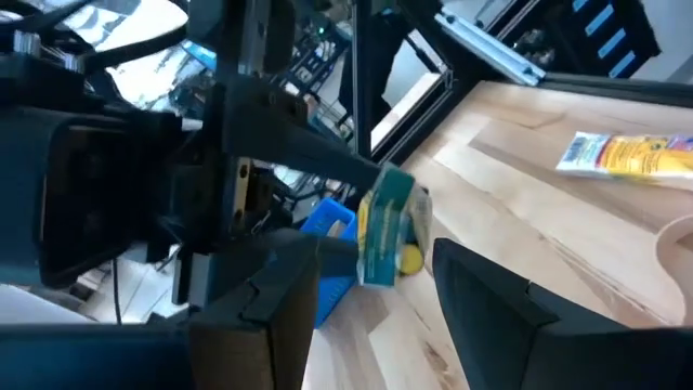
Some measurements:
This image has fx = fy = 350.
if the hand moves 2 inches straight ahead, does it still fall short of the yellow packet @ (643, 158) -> Yes
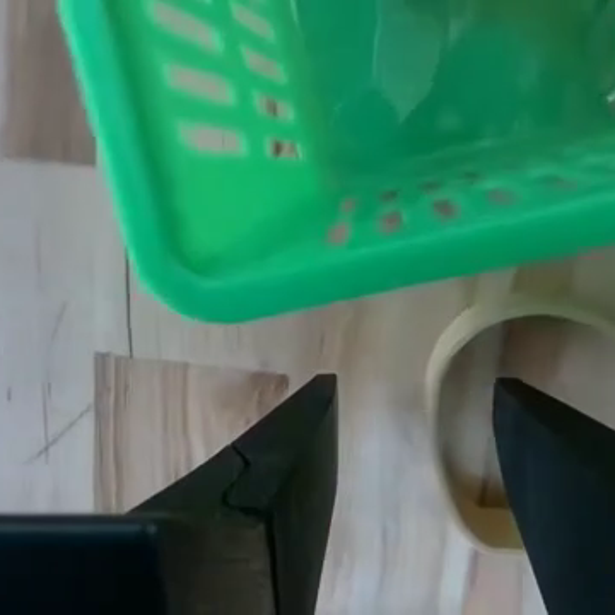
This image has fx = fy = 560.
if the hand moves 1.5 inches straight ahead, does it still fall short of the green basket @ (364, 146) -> No
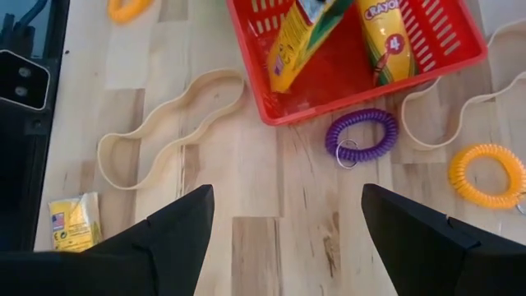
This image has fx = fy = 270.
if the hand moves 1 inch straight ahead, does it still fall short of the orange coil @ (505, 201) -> Yes
